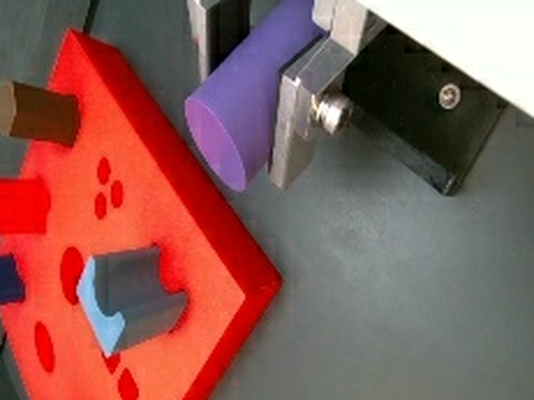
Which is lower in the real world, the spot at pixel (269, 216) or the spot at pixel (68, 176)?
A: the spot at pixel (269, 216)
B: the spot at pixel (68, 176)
A
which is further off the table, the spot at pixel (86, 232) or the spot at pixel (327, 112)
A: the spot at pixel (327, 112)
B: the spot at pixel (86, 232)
A
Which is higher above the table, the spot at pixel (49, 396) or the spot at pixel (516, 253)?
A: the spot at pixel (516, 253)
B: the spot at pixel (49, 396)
B
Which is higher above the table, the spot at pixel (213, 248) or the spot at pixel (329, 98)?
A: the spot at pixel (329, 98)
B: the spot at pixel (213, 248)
A
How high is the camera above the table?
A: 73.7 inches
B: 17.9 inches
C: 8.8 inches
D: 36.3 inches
C
